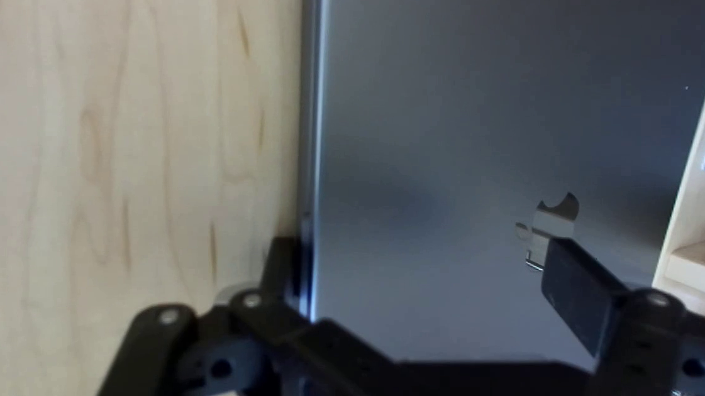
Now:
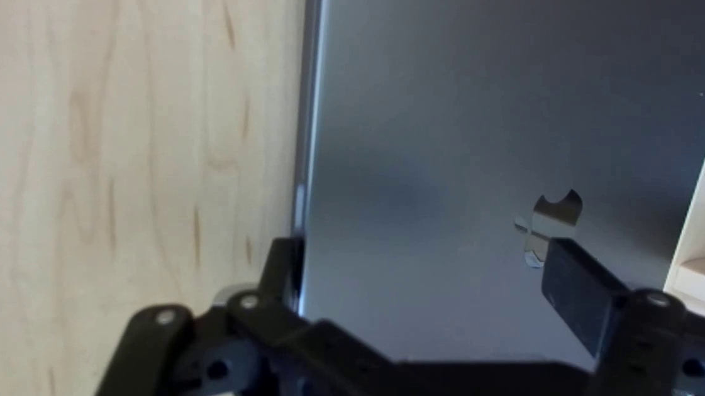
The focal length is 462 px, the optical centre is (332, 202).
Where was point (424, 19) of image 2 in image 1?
[437, 22]
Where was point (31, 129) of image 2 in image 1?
[41, 150]
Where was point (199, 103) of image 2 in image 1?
[214, 115]
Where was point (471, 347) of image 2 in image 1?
[481, 347]
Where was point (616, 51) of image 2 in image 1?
[615, 49]
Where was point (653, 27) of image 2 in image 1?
[649, 24]
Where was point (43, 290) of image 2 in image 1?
[56, 320]
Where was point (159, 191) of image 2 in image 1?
[175, 209]
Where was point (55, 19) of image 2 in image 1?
[64, 32]
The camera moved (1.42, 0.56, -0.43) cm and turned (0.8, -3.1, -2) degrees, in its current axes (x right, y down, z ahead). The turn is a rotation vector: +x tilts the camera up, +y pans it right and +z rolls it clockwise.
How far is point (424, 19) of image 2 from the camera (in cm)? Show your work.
Match in image 1: (437, 22)
Lens distortion: small
With the camera's turn undone = (437, 22) rotated by (-0.8, 3.1, 2) degrees = (469, 31)
Parallax in x = 469 - 424 = 45 px
Pixels from centre = 469 - 332 = 137 px
Depth = (focal length * move right - pixels from centre * move ahead) / parallax = (462 * 1.42 - 137 * (-0.43)) / 45 = (656.04 - (-58.91)) / 45 = 714.95 / 45 = 15.9 cm
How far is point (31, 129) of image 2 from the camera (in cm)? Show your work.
Match in image 1: (41, 150)
Lens distortion: small
With the camera's turn undone = (41, 150) rotated by (-0.8, 3.1, 2) degrees = (77, 149)
Parallax in x = 77 - 31 = 46 px
Pixels from centre = 77 - 332 = -255 px
Depth = (focal length * move right - pixels from centre * move ahead) / parallax = (462 * 1.42 - (-255) * (-0.43)) / 46 = (656.04 - 109.65) / 46 = 546.39 / 46 = 11.9 cm
